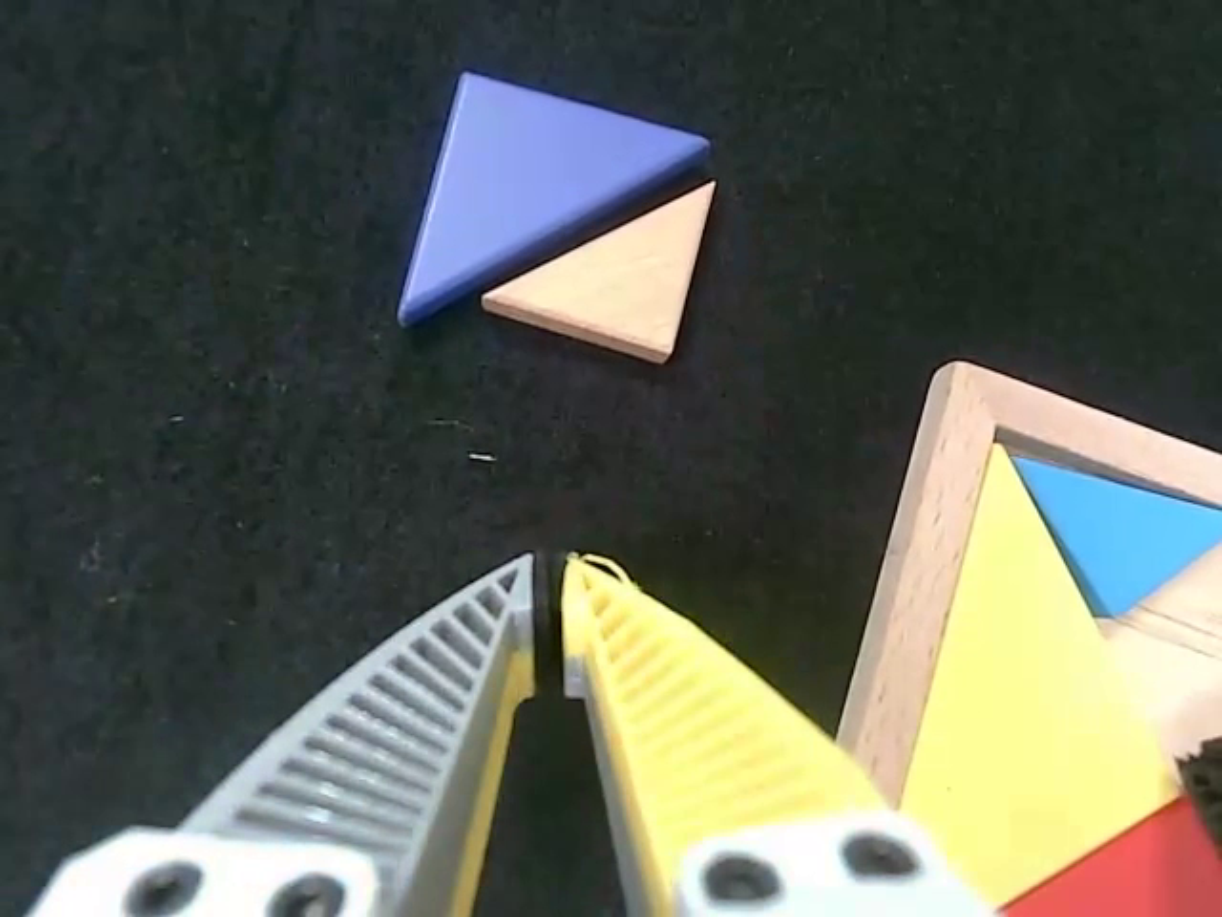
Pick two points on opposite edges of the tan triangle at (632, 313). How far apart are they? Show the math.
Real size ≈ 2.5 cm
Edges: (596, 240), (656, 361)
Size in the image = √((656 - 596)² + (361 - 240)²) = 135 px
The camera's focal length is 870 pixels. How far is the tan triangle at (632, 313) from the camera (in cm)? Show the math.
Distance from the camera = focal length × real size / size in the image = 870 × 2.5 / 135 = 16.1 cm
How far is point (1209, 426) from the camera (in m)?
0.17
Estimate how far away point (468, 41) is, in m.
0.17
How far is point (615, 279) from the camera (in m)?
0.16
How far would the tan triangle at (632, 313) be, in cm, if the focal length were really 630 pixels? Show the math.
Distance from the camera = focal length × real size / size in the image = 630 × 2.5 / 135 = 11.7 cm
